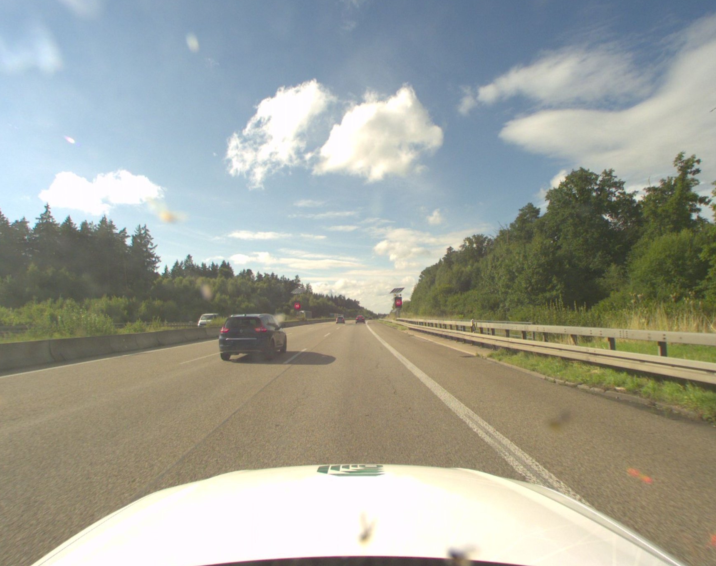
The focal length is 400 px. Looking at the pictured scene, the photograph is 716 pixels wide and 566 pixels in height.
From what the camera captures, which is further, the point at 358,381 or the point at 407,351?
the point at 407,351

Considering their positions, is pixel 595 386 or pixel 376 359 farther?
pixel 376 359

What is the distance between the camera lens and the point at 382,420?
5735 mm

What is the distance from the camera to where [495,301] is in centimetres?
6086

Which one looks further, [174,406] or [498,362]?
[498,362]

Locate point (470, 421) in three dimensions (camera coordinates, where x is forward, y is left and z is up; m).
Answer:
(5.72, -1.61, -1.97)

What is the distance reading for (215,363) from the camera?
12.7 meters

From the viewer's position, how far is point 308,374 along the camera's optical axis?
10424mm

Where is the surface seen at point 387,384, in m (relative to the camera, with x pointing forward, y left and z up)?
(8.89, -0.64, -2.25)

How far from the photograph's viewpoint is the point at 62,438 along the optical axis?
16.3ft

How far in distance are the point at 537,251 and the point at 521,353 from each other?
48.9 meters

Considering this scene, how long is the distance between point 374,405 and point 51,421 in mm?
4957

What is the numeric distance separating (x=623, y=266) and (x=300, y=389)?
75.0 meters

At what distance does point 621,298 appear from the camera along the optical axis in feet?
151

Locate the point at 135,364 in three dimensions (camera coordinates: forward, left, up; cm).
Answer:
(1326, 758, -274)

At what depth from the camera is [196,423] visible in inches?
222

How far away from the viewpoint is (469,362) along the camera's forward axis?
42.3 feet

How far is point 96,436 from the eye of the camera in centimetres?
495

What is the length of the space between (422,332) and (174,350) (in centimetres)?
1839

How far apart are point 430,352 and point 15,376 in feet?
45.5

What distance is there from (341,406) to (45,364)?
12.4 m

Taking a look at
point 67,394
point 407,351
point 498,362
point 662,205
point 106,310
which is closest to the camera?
point 67,394

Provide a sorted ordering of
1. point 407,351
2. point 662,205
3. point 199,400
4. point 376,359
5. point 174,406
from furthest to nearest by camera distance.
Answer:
point 662,205, point 407,351, point 376,359, point 199,400, point 174,406
